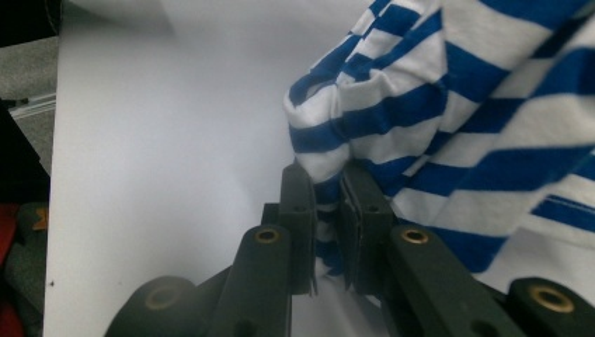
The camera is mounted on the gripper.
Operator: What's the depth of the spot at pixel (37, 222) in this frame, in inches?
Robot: Its depth is about 9.7 in.
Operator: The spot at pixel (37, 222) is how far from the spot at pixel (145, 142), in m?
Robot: roughly 0.166 m
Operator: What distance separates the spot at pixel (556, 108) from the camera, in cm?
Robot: 6.1 cm or so.
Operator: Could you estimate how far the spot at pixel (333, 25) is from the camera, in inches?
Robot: Around 8.7 in.
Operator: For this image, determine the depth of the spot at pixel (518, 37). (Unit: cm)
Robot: Depth: 6.5 cm.
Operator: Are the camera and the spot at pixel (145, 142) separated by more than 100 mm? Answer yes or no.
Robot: Yes
